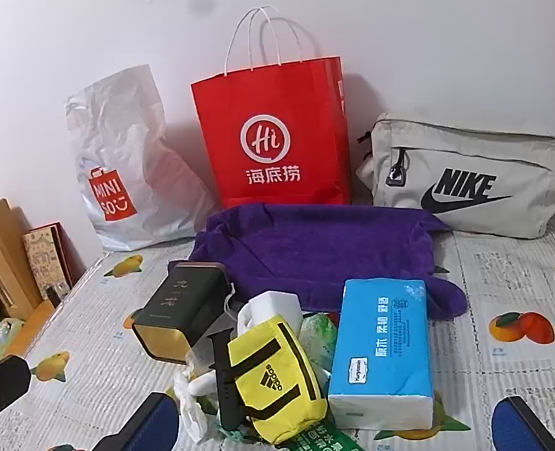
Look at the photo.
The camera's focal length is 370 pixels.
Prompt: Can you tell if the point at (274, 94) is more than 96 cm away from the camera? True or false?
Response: false

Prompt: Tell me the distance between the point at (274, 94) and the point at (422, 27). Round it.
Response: 30 cm

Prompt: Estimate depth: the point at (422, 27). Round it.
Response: 57 cm

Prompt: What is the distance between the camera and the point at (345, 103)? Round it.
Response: 67 cm

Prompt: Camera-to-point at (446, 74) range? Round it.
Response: 60 cm

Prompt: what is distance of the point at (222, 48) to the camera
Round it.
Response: 66 cm

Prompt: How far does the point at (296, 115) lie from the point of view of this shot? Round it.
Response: 57 cm

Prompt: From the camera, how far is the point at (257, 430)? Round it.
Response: 29 cm

